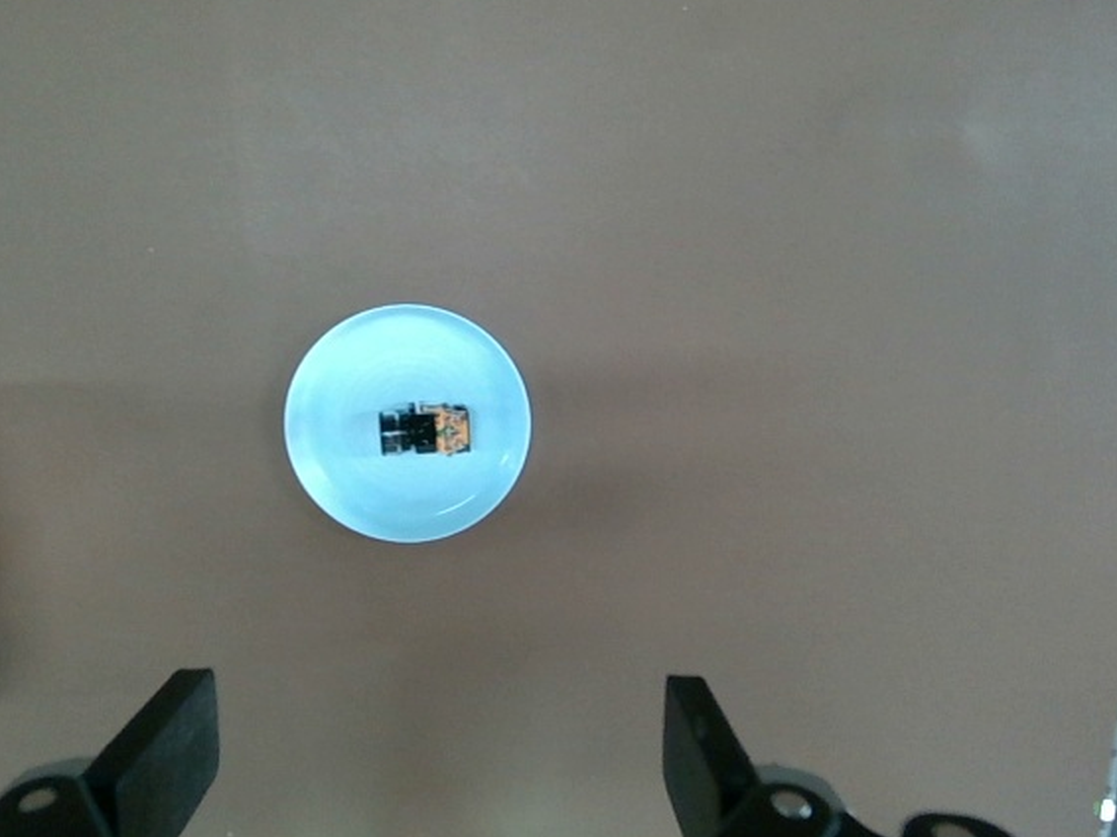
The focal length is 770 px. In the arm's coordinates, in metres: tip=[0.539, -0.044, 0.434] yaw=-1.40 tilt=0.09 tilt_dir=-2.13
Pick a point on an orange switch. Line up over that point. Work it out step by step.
Orange switch: pixel (429, 429)
Where the gripper would land: (439, 394)
Gap right in the image ≈ -0.009 m
Gap up in the image ≈ -0.024 m
Image right, in the arm's axes = (cos(yaw), sin(yaw)) = (cos(-1.40), sin(-1.40)) = (0.170, -0.985)
Image up, in the arm's axes = (-sin(yaw), cos(yaw)) = (0.985, 0.170)
Move = gap right × image right + gap up × image up = -0.009 × (0.170, -0.985) + (-0.024) × (0.985, 0.170) = (-0.025, 0.005) m
Goal = tip + move = (0.539, -0.044) + (-0.025, 0.005) = (0.514, -0.039) m
Length of the move = √((-0.025)² + 0.005²) = 0.025 m
Lined up before moving (within 0.02 m)? 0.025 ≥ 0.02, so no
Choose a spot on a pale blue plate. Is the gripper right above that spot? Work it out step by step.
Pale blue plate: pixel (338, 478)
Where the gripper would land: (439, 394)
Gap right in the image ≈ -0.081 m
Gap up in the image ≈ -0.064 m
Image right, in the arm's axes = (cos(yaw), sin(yaw)) = (cos(-1.40), sin(-1.40)) = (0.170, -0.985)
Image up, in the arm's axes = (-sin(yaw), cos(yaw)) = (0.985, 0.170)
Move = gap right × image right + gap up × image up = -0.081 × (0.170, -0.985) + (-0.064) × (0.985, 0.170) = (-0.077, 0.069) m
Goal = tip + move = (0.539, -0.044) + (-0.077, 0.069) = (0.462, 0.025) m
Length of the move = √((-0.077)² + 0.069²) = 0.103 m
Lined up (within 0.02 m)? 0.103 ≥ 0.02, so no
